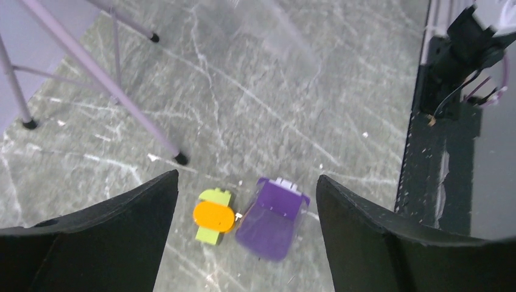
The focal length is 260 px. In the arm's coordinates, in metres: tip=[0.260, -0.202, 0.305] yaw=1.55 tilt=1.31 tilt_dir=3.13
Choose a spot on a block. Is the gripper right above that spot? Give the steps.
Block: pixel (213, 216)
Spot straight below the gripper: (253, 216)
Error right in the picture: about -0.063 m
Error up in the picture: about 0.022 m
Picture right, in the arm's axes = (cos(yaw), sin(yaw)) = (cos(1.55), sin(1.55)) = (0.021, 1.000)
Picture up, in the arm's axes = (-sin(yaw), cos(yaw)) = (-1.000, 0.021)
Move = error right * picture right + error up * picture up = -0.063 * (0.021, 1.000) + 0.022 * (-1.000, 0.021) = (-0.023, -0.063) m
Target = tip + move = (0.260, -0.202) + (-0.023, -0.063) = (0.237, -0.265) m
Length of the move = sqrt((-0.023)^2 + (-0.063)^2) = 0.067 m
Lined up (within 0.02 m)? 0.067 >= 0.02, so no
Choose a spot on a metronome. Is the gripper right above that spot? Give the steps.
Metronome: pixel (272, 218)
Spot straight below the gripper: (253, 216)
Error right in the picture: about 0.019 m
Error up in the picture: about -0.004 m
Picture right, in the arm's axes = (cos(yaw), sin(yaw)) = (cos(1.55), sin(1.55)) = (0.021, 1.000)
Picture up, in the arm's axes = (-sin(yaw), cos(yaw)) = (-1.000, 0.021)
Move = error right * picture right + error up * picture up = 0.019 * (0.021, 1.000) + (-0.004) * (-1.000, 0.021) = (0.004, 0.019) m
Target = tip + move = (0.260, -0.202) + (0.004, 0.019) = (0.264, -0.183) m
Length of the move = sqrt(0.004^2 + 0.019^2) = 0.019 m
Lined up (within 0.02 m)? 0.019 < 0.02, so yes
